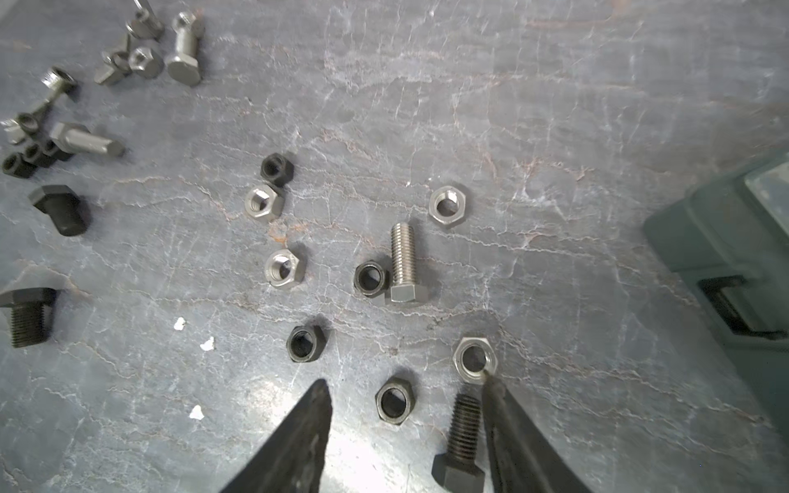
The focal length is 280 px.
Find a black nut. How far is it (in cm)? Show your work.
Location: (275, 167)
Edge pixels: (262, 160), (292, 178)
Apparent span = sqrt((292 - 262)^2 + (178 - 160)^2) = 35 px
True span ≈ 2.6 cm
Depth = focal length * true span / apparent span = 280 * 2.6 / 35 = 20.8 cm
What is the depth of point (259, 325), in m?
0.196
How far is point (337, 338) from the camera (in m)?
0.185
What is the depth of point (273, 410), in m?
0.181
